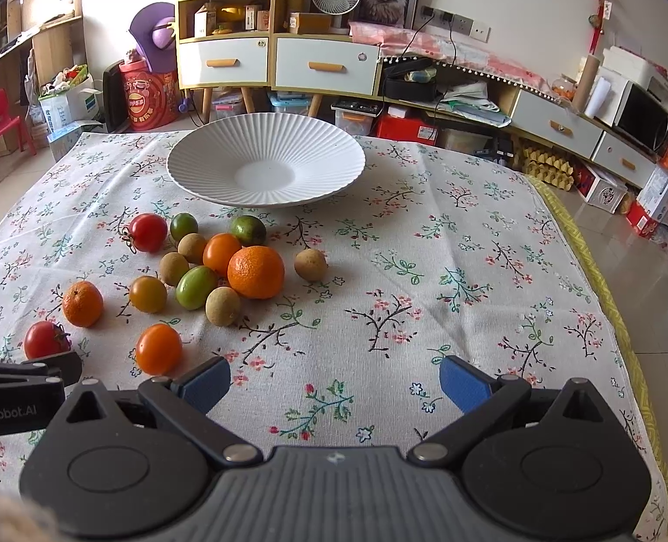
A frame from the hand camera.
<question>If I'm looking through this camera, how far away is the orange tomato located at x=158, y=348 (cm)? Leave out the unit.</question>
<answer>17.8</answer>
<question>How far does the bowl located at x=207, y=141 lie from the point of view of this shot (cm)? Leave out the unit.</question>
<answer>33.9</answer>
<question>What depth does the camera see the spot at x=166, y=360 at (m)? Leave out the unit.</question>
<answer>0.180</answer>
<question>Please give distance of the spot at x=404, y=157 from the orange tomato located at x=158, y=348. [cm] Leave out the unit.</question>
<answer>37.2</answer>
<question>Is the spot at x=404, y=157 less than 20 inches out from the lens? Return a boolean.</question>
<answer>true</answer>
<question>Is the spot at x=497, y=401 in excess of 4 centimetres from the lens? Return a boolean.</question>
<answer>true</answer>
